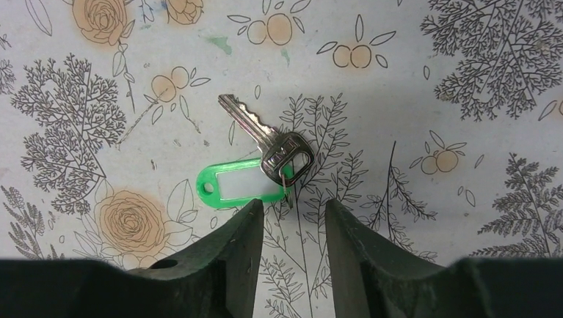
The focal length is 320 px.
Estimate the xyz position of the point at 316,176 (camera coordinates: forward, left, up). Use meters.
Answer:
(0.152, -0.017, -0.008)

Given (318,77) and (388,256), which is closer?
(388,256)

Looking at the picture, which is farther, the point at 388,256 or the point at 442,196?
the point at 442,196

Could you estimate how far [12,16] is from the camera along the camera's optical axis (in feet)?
0.507

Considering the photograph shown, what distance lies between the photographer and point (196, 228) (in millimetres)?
170

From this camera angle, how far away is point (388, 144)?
143 mm

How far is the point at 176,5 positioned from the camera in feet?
0.465

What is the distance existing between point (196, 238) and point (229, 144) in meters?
0.057

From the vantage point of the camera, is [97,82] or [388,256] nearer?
[388,256]

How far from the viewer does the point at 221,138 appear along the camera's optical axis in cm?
15.5

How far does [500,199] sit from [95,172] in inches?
7.95

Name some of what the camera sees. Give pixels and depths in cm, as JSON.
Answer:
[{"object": "silver key", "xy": [269, 134], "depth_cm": 14.9}, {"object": "green oval tag", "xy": [238, 182], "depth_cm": 15.8}]

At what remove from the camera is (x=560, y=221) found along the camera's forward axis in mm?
140

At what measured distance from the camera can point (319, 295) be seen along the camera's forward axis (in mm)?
170

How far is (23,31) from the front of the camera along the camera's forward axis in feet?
0.511

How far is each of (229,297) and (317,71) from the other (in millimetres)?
100

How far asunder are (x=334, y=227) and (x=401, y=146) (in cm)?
5.4

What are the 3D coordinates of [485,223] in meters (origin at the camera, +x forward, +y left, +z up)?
(0.146, -0.097, -0.031)
